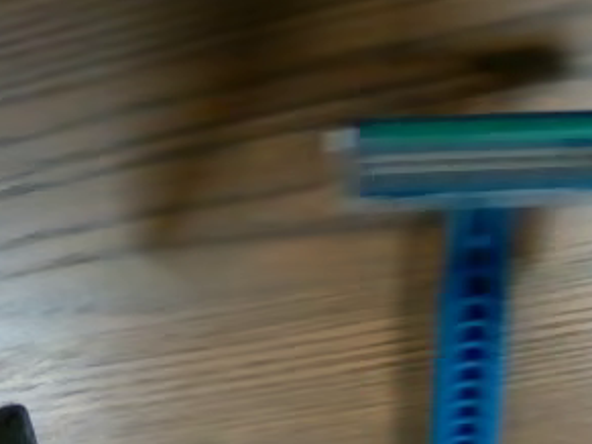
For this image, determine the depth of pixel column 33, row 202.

10.9 cm.

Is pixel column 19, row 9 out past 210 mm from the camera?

No.

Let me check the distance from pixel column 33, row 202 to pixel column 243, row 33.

4.4 cm.

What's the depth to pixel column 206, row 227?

10.9 cm.

